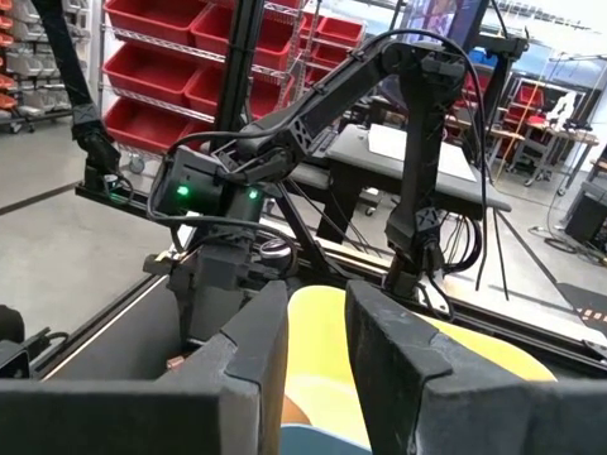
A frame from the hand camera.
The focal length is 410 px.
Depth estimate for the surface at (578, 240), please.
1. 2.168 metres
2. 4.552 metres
2
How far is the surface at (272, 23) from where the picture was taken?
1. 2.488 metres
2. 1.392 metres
1
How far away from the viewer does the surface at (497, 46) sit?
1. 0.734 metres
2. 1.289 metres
2
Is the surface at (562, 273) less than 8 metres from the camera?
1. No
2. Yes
2
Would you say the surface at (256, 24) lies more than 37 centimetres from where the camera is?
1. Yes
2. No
1
